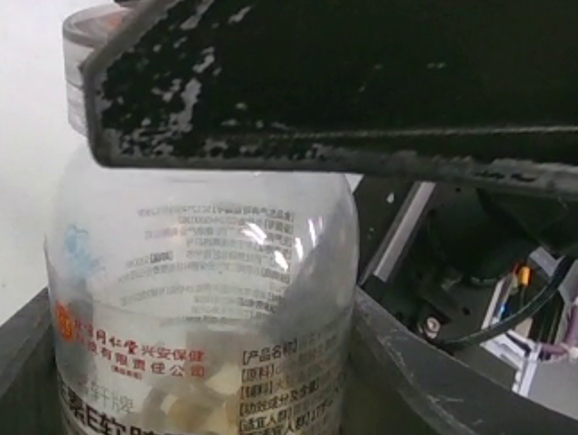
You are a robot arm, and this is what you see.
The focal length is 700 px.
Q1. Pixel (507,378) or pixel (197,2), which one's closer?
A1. pixel (197,2)

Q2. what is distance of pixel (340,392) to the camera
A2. approximately 118 mm

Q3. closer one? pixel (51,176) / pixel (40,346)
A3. pixel (40,346)

